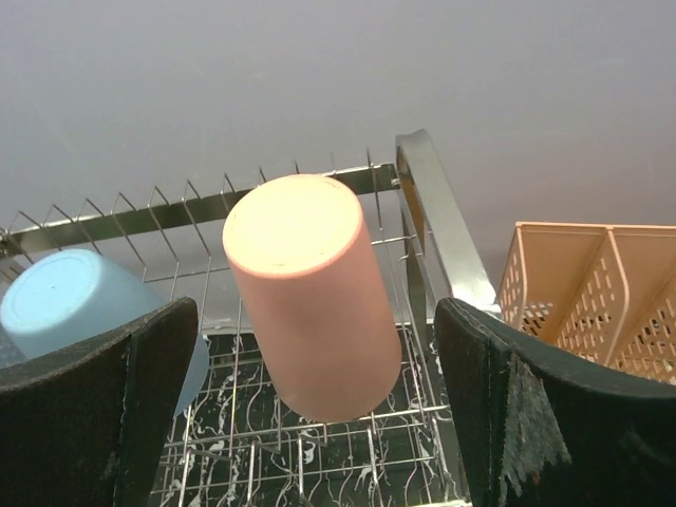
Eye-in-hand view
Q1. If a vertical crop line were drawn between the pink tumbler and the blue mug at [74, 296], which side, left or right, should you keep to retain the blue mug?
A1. left

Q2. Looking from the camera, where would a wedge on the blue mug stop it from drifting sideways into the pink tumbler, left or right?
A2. right

